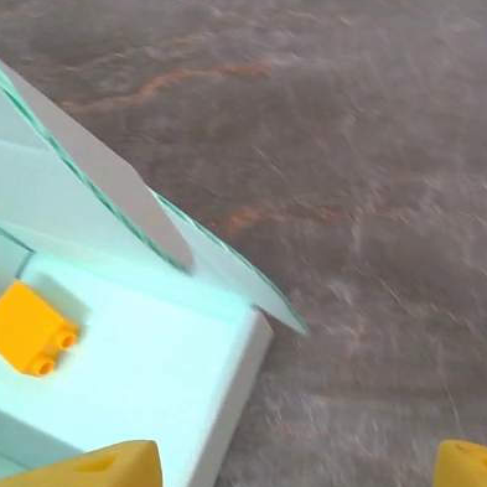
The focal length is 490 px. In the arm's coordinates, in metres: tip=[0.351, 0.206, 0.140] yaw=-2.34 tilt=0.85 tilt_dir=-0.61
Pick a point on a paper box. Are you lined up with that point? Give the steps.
Paper box: at (162, 300)
Spot straight below the gripper: (348, 469)
Offset right in the image ≈ -0.089 m
Offset up in the image ≈ 0.079 m
Image right, in the arm's axes = (cos(yaw), sin(yaw)) = (cos(-2.34), sin(-2.34)) = (-0.696, -0.718)
Image up, in the arm's axes = (-sin(yaw), cos(yaw)) = (0.718, -0.696)
Move = offset right * image right + offset up * image up = -0.089 * (-0.696, -0.718) + 0.079 * (0.718, -0.696) = (0.119, 0.009) m
Target = tip + move = (0.351, 0.206) + (0.119, 0.009) = (0.470, 0.215) m
Distance to move = sqrt(0.119^2 + 0.009^2) = 0.119 m
Lined up (within 0.02 m)? 0.119 >= 0.02, so no
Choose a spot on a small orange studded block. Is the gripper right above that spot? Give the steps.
Small orange studded block: at (22, 327)
Spot straight below the gripper: (348, 469)
Offset right in the image ≈ -0.153 m
Offset up in the image ≈ 0.063 m
Image right, in the arm's axes = (cos(yaw), sin(yaw)) = (cos(-2.34), sin(-2.34)) = (-0.696, -0.718)
Image up, in the arm's axes = (-sin(yaw), cos(yaw)) = (0.718, -0.696)
Move = offset right * image right + offset up * image up = -0.153 * (-0.696, -0.718) + 0.063 * (0.718, -0.696) = (0.152, 0.066) m
Target = tip + move = (0.351, 0.206) + (0.152, 0.066) = (0.503, 0.272) m
Distance to move = sqrt(0.152^2 + 0.066^2) = 0.166 m
Lined up (within 0.02 m)? 0.166 >= 0.02, so no
